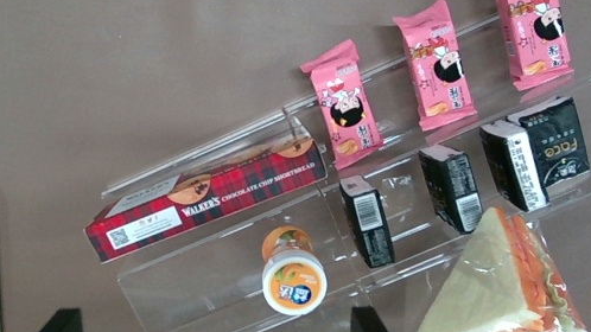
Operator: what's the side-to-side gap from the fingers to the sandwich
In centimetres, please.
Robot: right: 18.6
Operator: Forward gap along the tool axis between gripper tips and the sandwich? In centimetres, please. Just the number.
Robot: 15.6
